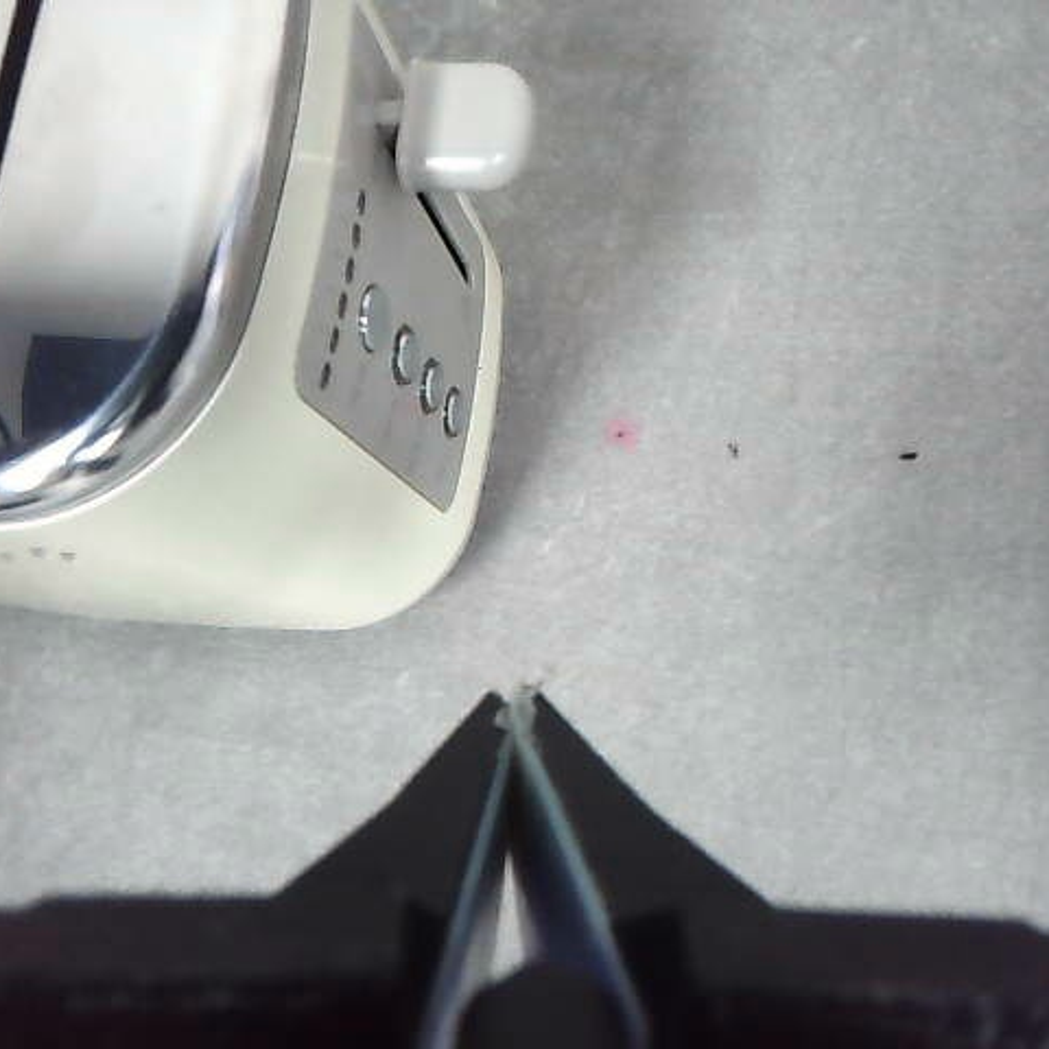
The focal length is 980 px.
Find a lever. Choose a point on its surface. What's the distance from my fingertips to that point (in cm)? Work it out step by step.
Where the fingertips would meet: at (529, 711), depth ≈ 13.4 cm
Lever: at (466, 123), depth ≈ 21.2 cm
Ahead = object depth - fingertip depth = 21.2 - 13.4 = 7.8 cm
Right of the fingertips ≈ -1.4 cm
Down from the fingertips ≈ -11.1 cm
Straight-line distance = sqrt(ahead^2 + right^2 + down^2) = sqrt(7.8^2 + (-1.4)^2 + (-11.1)^2) = 13.6 cm
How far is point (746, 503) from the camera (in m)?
0.317
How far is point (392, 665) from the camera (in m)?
0.331
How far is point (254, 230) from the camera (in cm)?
16.8
